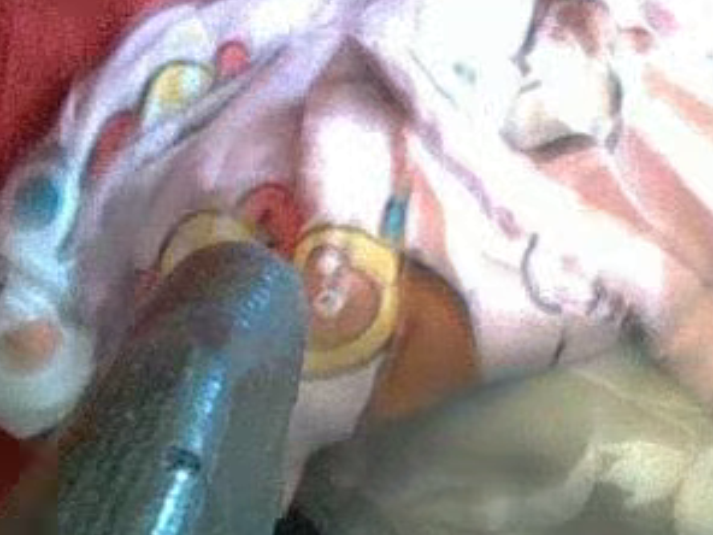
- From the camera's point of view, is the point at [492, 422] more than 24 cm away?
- yes
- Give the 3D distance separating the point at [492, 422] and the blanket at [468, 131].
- around 14 cm
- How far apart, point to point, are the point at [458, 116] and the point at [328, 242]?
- around 10 cm
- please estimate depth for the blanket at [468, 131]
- around 48 cm
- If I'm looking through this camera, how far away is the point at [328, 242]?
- around 43 cm
